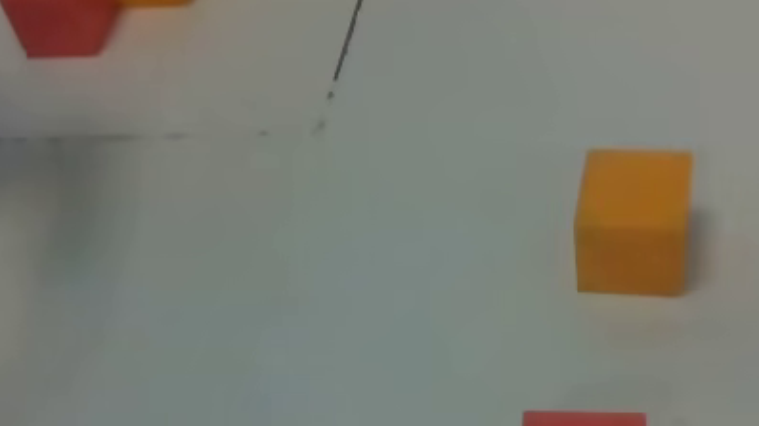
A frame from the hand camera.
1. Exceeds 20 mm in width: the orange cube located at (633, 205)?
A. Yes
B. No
A
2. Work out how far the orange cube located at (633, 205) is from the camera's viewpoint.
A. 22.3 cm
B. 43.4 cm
B
